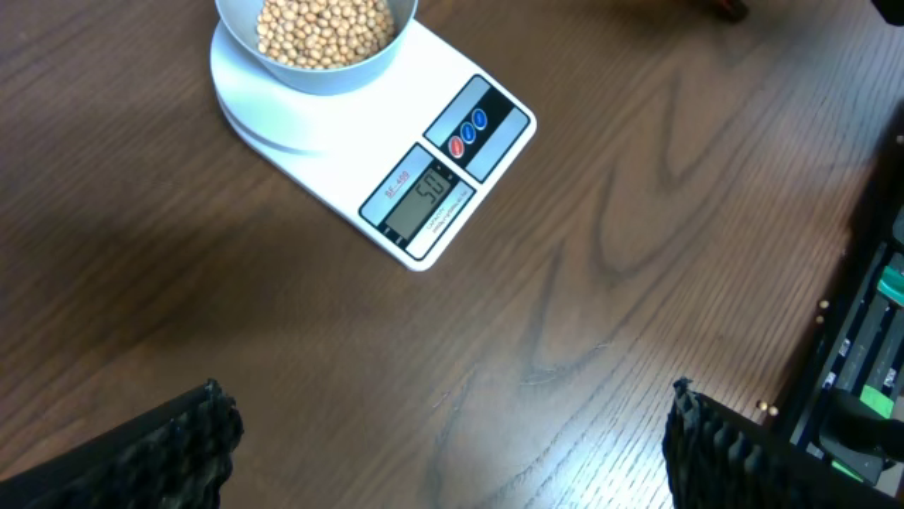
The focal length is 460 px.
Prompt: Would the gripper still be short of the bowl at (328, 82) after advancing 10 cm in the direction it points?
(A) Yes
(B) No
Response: (A) Yes

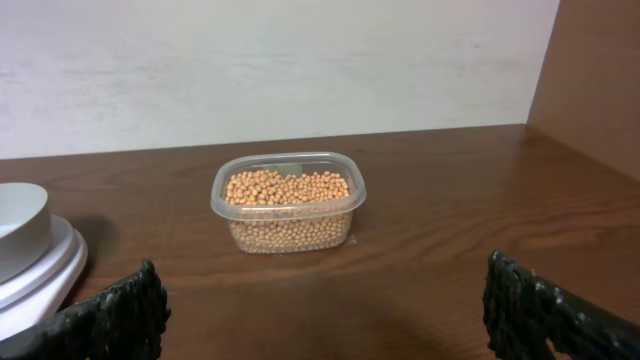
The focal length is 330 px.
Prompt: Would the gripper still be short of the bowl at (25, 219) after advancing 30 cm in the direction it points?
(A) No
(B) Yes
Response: (A) No

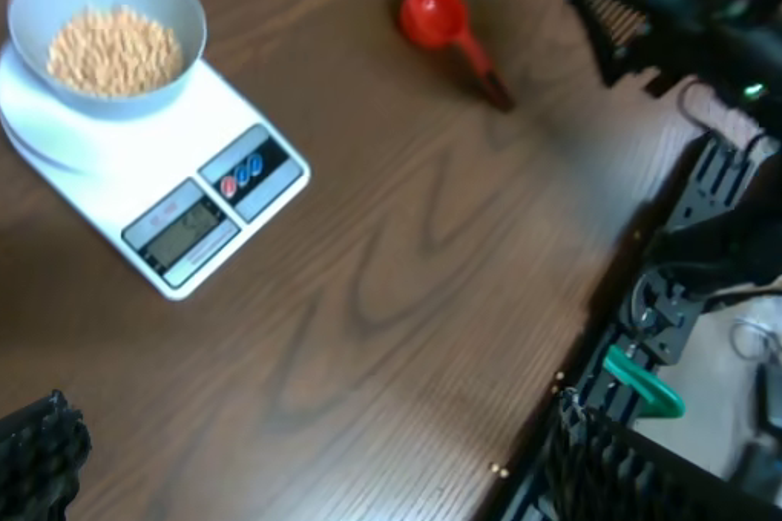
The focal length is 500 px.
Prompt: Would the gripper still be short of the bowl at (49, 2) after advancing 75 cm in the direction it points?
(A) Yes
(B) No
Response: (B) No

